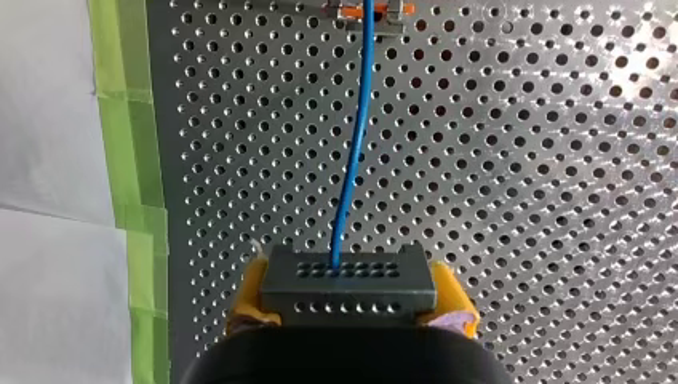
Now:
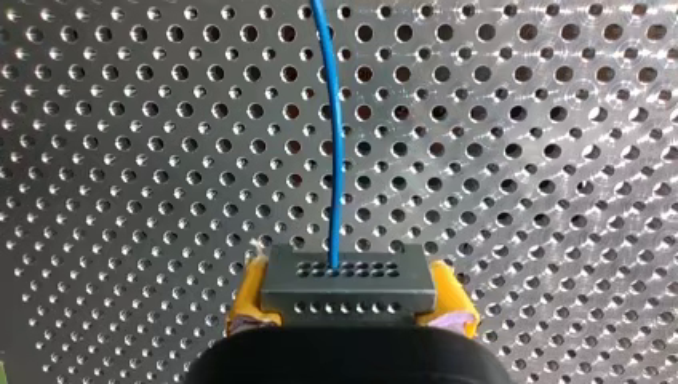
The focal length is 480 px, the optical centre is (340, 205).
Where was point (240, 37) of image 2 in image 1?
[375, 208]
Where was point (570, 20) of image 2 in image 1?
[588, 216]
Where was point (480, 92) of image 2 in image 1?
[528, 252]
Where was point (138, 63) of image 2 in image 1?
[307, 216]
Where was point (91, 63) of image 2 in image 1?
[276, 214]
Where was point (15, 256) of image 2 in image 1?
[197, 327]
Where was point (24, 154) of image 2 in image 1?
[219, 263]
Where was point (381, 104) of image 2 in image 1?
[462, 254]
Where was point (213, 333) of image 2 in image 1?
out of view
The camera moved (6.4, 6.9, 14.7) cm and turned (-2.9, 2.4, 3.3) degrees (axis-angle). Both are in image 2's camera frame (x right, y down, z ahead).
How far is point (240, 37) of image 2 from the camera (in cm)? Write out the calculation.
In image 1: (375, 208)
Lens distortion: small
Corrected for the turn = (375, 208) rotated by (2.9, -2.4, -3.3) degrees = (354, 182)
Shift in y = 182 - 37 = 145 px
Pixels from centre = 182 - 205 = -23 px
Depth = (focal length × move down - pixels from centre × move ahead) / shift = (480 × 6.9 - (-23) × 14.7) / 145 = (3312 - (-338.1)) / 145 = 3650.1 / 145 = 25.2 cm
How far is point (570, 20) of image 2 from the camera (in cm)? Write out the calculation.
In image 1: (588, 216)
Lens distortion: small
Corrected for the turn = (588, 216) rotated by (2.9, -2.4, -3.3) degrees = (563, 178)
Shift in y = 178 - 20 = 158 px
Pixels from centre = 178 - 205 = -27 px
Depth = (focal length × move down - pixels from centre × move ahead) / shift = (480 × 6.9 - (-27) × 14.7) / 158 = (3312 - (-396.9)) / 158 = 3708.9 / 158 = 23.5 cm
